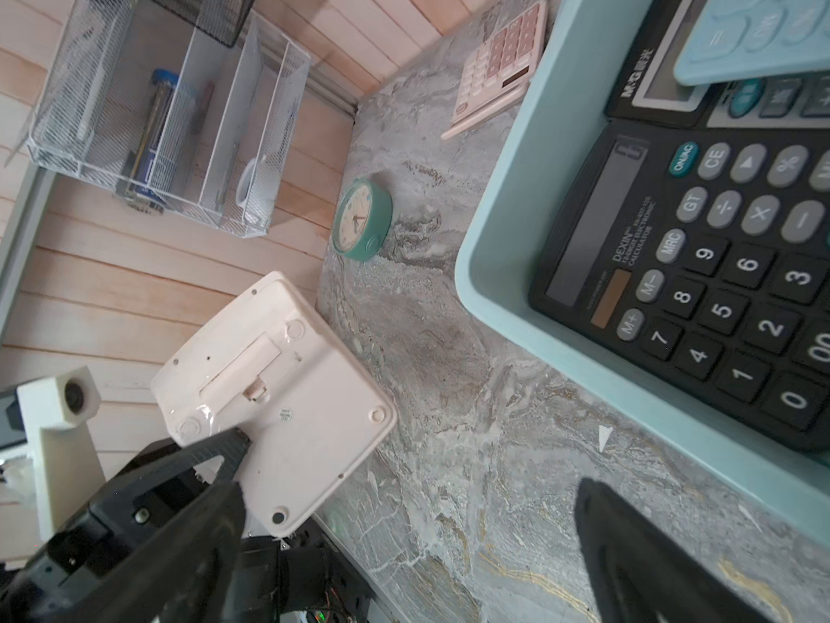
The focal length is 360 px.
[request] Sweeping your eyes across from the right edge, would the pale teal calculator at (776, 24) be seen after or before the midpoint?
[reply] Before.
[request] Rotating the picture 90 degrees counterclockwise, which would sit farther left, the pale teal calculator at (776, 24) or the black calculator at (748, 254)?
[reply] The pale teal calculator.
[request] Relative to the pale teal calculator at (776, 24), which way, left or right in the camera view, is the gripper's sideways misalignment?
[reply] Left.
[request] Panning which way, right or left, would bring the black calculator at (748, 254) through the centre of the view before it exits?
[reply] Right.
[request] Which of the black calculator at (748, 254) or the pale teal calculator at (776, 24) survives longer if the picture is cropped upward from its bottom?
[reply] The pale teal calculator.
